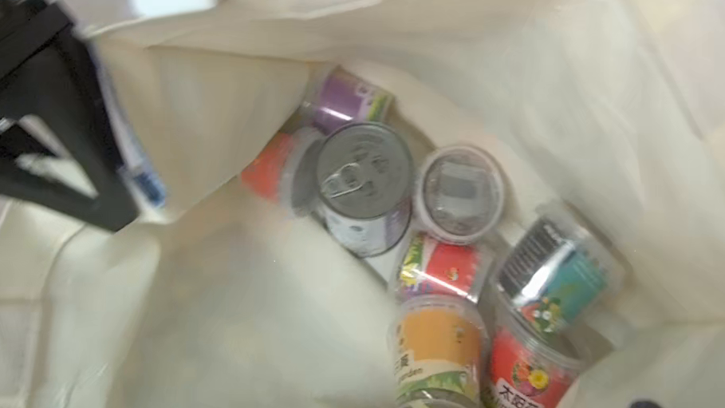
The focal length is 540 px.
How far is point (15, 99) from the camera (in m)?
0.200
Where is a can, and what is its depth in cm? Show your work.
Pixel: (366, 157)
Opposite edges: (317, 190), (411, 190)
Size in the image = 411 − 317 = 94 px
True size ≈ 6.9 cm
Distance from the camera = focal length × true size / size in the image = 540 × 6.9 / 94 = 39.6 cm
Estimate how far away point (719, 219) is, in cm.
19.8
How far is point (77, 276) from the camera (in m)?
0.269
